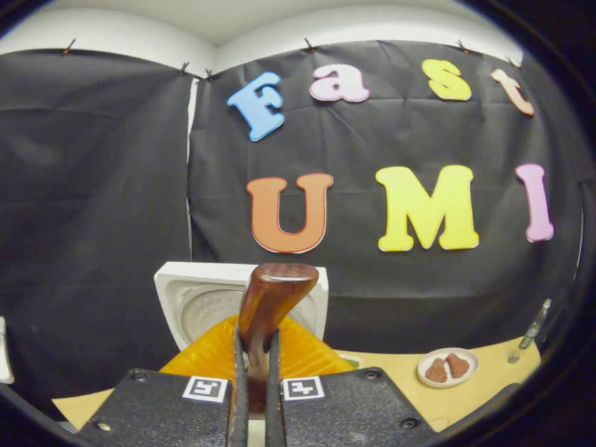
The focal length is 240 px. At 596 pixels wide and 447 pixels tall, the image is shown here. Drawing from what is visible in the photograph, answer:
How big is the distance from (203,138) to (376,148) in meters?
0.715

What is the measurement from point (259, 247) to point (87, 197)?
717 millimetres

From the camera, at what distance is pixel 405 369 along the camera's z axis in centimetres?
47.9

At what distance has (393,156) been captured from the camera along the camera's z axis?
69.2cm

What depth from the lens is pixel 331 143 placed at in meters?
0.759

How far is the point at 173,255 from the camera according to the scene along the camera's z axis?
0.777m

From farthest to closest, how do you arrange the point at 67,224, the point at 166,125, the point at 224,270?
the point at 166,125
the point at 67,224
the point at 224,270

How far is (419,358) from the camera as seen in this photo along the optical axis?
0.518m

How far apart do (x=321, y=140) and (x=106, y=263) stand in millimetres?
945

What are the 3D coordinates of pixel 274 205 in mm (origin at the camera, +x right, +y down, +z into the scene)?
(-80, -70, 779)

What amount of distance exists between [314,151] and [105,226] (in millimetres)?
833

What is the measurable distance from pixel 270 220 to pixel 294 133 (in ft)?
1.248

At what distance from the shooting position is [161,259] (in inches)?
28.24

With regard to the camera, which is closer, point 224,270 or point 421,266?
point 224,270

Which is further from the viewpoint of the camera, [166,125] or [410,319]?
[166,125]

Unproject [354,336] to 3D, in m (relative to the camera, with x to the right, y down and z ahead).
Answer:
(0.217, 0.439, 0.695)

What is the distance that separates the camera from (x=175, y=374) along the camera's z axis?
62 millimetres

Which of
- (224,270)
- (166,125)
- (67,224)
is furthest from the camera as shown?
(166,125)

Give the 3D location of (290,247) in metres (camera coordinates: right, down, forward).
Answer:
(-0.025, 0.090, 0.767)

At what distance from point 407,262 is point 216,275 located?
627mm

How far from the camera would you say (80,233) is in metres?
0.563

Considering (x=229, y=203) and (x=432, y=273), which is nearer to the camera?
(x=432, y=273)

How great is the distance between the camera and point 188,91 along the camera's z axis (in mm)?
856
